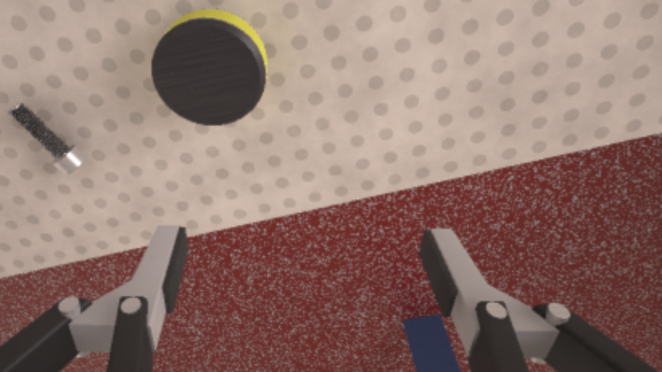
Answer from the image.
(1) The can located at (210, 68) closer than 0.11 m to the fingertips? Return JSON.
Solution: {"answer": false}
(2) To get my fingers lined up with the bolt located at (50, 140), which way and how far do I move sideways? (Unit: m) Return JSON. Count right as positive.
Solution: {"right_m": -0.200}
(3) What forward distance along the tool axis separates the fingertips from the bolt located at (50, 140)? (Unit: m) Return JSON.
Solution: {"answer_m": 0.213}
